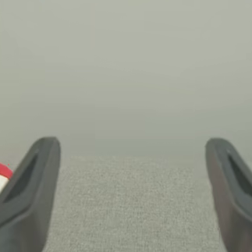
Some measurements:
Q: How far away from the viewer does the spot at (87, 217) sit? Tell me briefly.
A: 36.1cm or so.
Q: What's the spatial distance between the spot at (124, 36) and the spot at (107, 60)? Tell me briefly.
A: 5.5cm or so.
Q: What distance separates the spot at (35, 74) from the camera? Tell me briefly.
A: 76.0cm, roughly.
Q: Distance, the spot at (86, 40) to the spot at (35, 74)? Tell me briefly.
A: About 12.5cm apart.
Q: depth from camera for the spot at (124, 36)
Tell me briefly.
A: Approximately 70.8cm.
